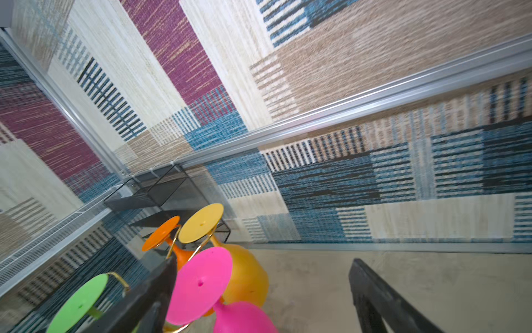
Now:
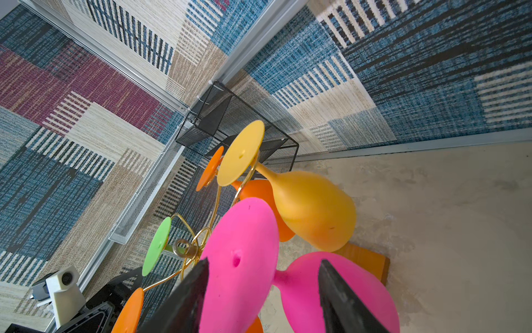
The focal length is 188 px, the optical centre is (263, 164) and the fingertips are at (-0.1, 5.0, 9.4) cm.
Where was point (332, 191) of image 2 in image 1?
[256, 264]
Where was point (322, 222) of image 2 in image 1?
[246, 285]
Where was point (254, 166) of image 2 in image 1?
[211, 234]
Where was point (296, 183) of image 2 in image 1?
[234, 251]
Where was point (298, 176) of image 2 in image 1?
[235, 248]
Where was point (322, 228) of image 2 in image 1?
[245, 290]
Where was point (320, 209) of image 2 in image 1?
[246, 275]
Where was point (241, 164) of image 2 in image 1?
[204, 229]
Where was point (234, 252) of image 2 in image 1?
[199, 278]
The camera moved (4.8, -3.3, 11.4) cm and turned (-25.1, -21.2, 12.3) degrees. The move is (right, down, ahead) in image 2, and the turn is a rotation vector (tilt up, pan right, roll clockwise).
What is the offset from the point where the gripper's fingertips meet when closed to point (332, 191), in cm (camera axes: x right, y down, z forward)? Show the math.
Same point in image 1: (256, 264)
Lens distortion: small, but non-square pixels can throw off triangulation
Depth by eye ~ 21.3 cm
Right of the camera ~ 7.9 cm
Down from the camera ~ 2.8 cm
Offset = (right, down, depth) - fingertips = (7.9, 2.8, 21.3) - (-0.1, 5.0, 9.4) = (8.0, -2.2, 11.9) cm
Between the fingers? no
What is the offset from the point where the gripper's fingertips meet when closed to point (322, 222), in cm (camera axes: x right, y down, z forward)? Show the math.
Same point in image 1: (246, 285)
Lens distortion: small, but non-square pixels can throw off triangulation
Depth by eye ~ 20.2 cm
Right of the camera ~ 6.4 cm
Down from the camera ~ 5.8 cm
Offset = (right, down, depth) - fingertips = (6.4, 5.8, 20.2) - (-0.1, 5.0, 9.4) = (6.5, 0.8, 10.8) cm
Between the fingers? no
